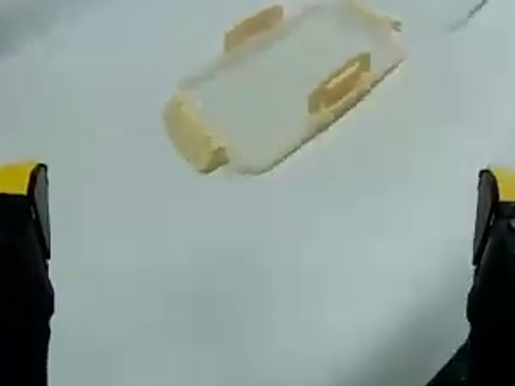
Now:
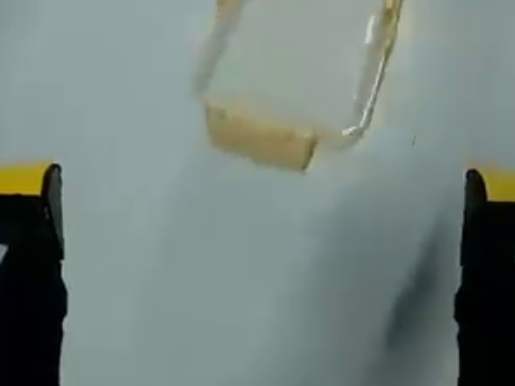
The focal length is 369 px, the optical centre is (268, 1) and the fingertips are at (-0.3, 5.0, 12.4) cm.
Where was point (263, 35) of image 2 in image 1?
[243, 78]
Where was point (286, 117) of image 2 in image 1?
[214, 129]
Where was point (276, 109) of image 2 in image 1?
[213, 122]
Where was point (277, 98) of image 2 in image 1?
[221, 118]
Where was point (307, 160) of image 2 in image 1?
[212, 167]
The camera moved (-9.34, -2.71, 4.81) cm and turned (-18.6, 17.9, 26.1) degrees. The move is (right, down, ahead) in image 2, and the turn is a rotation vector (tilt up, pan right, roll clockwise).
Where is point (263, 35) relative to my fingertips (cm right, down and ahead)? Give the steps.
Match in image 1: (243, 78)
Lens distortion: small
Without the rotation = (243, 78) rotated by (18.6, -17.9, -26.1) degrees = (137, -9)
Shift in x = 137 - 263 = -126 px
Pixels from centre = 137 - 268 = -131 px
Depth = (focal length × move right - pixels from centre × move ahead) / shift = (369 × (-9.34) - (-131) × 4.81) / (-126) = (-3446.46 - (-630.11)) / (-126) = -2816.35 / (-126) = 22.4 cm
Right of the camera = (x - centre x) × depth / focal length = (263 - 268) × 22.4 / 369 = -0.3 cm
Down from the camera = (y - centre y) × depth / focal length = (35 - 1) × 22.4 / 369 = 2.1 cm
Offset = (right, down, depth) - fingertips = (-0.3, 2.1, 22.4) - (-0.3, 5.0, 12.4) = (0.0, -2.9, 10.0) cm
Is that point where the fingertips would close? no
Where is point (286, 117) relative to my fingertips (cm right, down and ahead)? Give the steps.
Match in image 1: (214, 129)
Lens distortion: small
Without the rotation = (214, 129) rotated by (18.6, -17.9, -26.1) degrees = (136, 49)
Shift in x = 136 - 286 = -150 px
Pixels from centre = 136 - 268 = -132 px
Depth = (focal length × move right - pixels from centre × move ahead) / shift = (369 × (-9.34) - (-132) × 4.81) / (-150) = (-3446.46 - (-634.92)) / (-150) = -2811.54 / (-150) = 18.7 cm
Right of the camera ≈ 0.9 cm
Down from the camera ≈ 6.1 cm
Offset = (right, down, depth) - fingertips = (0.9, 6.1, 18.7) - (-0.3, 5.0, 12.4) = (1.2, 1.1, 6.3) cm
Is that point where the fingertips would close? no
